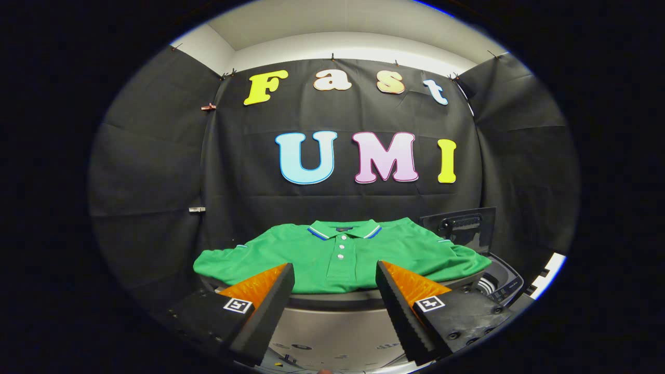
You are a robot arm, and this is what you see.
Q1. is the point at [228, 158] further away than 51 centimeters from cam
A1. yes

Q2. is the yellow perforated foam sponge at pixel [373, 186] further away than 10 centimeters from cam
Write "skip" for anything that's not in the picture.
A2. skip

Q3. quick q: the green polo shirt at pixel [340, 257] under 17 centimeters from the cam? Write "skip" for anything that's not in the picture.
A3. no

